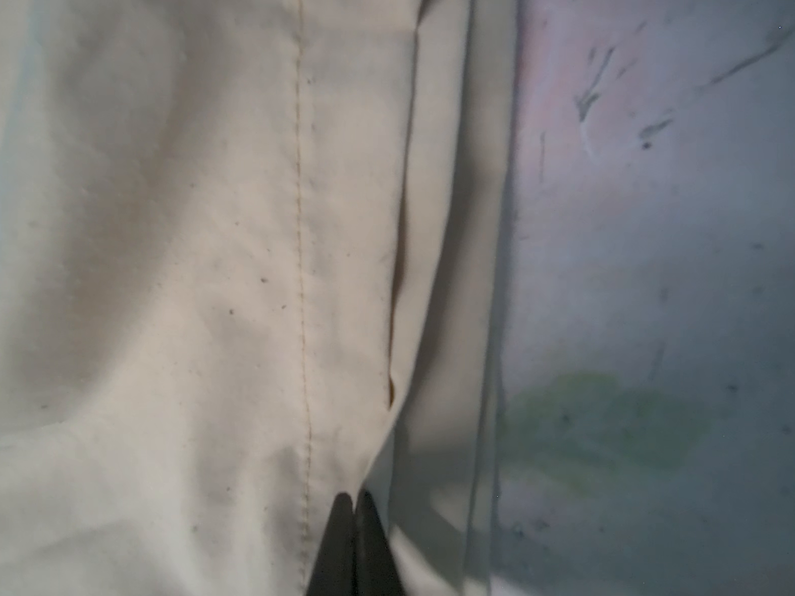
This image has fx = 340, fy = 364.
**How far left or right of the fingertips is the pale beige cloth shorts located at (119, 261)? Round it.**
Left by 6 cm.

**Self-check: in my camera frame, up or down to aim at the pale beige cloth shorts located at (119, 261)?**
Up.

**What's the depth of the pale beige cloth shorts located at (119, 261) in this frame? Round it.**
9 cm.

